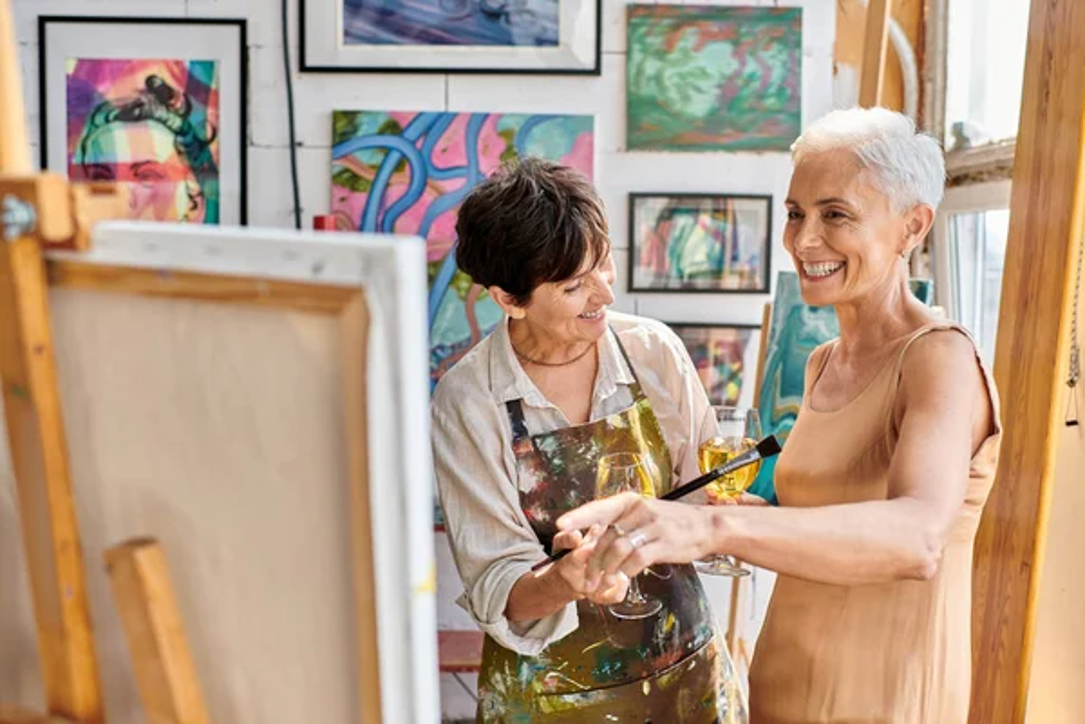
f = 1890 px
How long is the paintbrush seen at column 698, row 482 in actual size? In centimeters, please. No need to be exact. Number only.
31
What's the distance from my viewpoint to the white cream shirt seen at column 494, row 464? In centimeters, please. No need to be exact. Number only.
220
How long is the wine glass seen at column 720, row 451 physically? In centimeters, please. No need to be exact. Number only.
20
